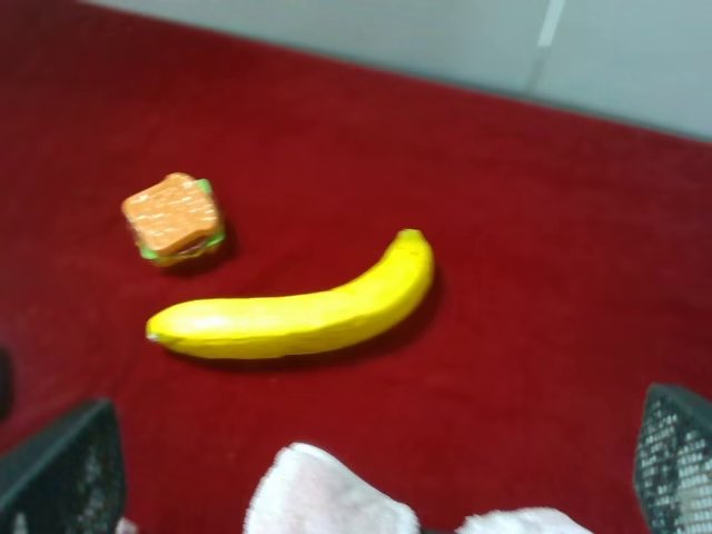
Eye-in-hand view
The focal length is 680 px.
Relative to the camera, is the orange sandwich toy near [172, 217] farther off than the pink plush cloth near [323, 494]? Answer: Yep
